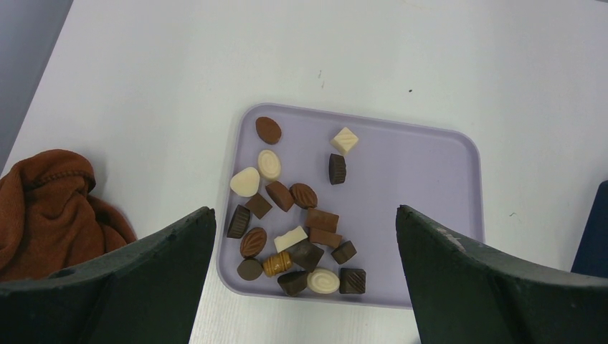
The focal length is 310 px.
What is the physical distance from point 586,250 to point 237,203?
0.433 metres

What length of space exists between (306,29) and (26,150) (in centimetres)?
36.4

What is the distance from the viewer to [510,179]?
408 mm

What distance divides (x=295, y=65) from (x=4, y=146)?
0.348 metres

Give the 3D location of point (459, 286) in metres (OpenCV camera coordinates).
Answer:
(0.042, 0.032, 0.087)

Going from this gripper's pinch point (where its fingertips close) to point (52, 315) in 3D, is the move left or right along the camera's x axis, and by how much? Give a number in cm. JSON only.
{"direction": "left", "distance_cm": 4.3}

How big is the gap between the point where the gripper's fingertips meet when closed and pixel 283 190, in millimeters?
197

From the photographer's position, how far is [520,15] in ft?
1.607

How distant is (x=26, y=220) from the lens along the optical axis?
26.4cm

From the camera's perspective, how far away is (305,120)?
0.387 m

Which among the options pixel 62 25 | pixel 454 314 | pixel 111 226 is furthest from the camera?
pixel 62 25

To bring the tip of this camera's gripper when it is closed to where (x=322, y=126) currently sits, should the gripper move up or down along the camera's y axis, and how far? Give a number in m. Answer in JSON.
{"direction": "up", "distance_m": 0.077}

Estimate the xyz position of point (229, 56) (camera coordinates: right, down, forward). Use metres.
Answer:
(-0.102, -0.151, 0.400)

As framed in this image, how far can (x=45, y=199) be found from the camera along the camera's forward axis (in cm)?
28.0

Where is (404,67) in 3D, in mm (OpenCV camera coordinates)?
(134, -149, 432)

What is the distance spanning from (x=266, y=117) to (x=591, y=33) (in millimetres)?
550

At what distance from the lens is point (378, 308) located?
1.121 feet

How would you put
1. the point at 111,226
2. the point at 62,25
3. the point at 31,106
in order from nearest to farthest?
the point at 111,226 < the point at 31,106 < the point at 62,25

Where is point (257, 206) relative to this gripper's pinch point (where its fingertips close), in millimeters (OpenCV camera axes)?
(-55, 18, 189)

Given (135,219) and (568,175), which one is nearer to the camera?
(135,219)

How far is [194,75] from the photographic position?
1.267 ft

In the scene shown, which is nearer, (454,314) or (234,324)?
(454,314)

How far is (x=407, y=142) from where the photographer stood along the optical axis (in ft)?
1.310

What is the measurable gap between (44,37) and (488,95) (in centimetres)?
59.7

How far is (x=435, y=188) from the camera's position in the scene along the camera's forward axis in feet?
1.273

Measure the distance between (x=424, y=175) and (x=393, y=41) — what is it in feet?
0.656

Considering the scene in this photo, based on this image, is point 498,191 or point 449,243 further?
point 498,191
